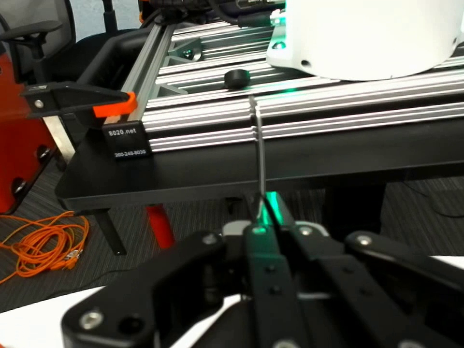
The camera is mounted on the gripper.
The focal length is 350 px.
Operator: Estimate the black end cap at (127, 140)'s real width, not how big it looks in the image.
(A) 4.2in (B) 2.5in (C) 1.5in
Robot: (C)
